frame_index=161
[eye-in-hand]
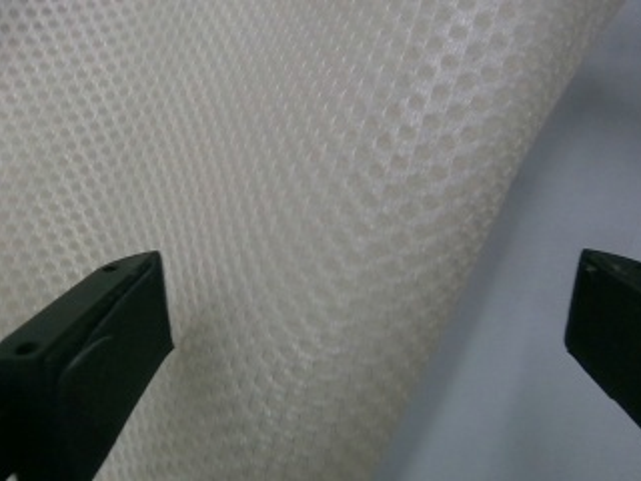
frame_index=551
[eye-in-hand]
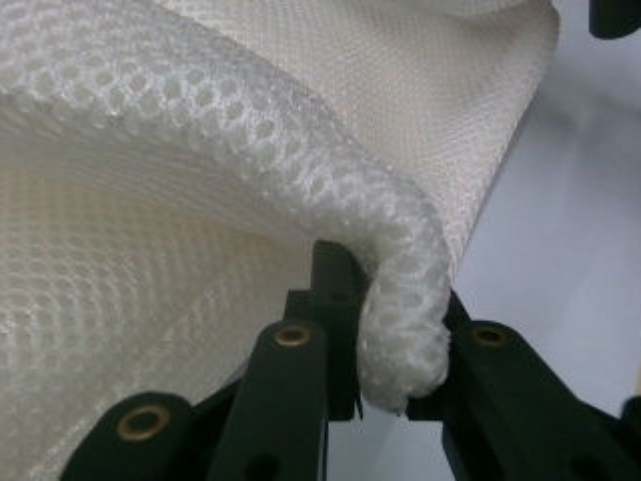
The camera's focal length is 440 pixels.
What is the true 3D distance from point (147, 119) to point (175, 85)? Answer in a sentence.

The vector from point (147, 119) to point (175, 85) has a length of 0.009 metres.

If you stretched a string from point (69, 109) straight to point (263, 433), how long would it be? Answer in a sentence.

The estimated distance from point (263, 433) to point (69, 109) is 0.073 metres.

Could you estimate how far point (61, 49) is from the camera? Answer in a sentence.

In camera coordinates, point (61, 49) has a depth of 0.086 metres.

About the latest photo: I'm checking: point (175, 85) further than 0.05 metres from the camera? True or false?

true

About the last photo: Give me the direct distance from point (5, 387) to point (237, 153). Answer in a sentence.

A string stretched from point (5, 387) to point (237, 153) would measure 0.072 metres.

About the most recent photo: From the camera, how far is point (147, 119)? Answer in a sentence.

The z-distance from the camera to point (147, 119) is 0.085 metres.

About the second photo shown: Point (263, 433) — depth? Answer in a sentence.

The estimated depth of point (263, 433) from the camera is 0.052 metres.

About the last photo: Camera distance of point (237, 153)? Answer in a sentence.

From where the picture was taken, point (237, 153) is about 0.086 metres away.

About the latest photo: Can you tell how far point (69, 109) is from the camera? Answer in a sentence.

Seen from the camera, point (69, 109) lies at a depth of 0.085 metres.

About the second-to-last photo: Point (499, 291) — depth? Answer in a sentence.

Point (499, 291) lies at roughly 0.174 metres from the camera.

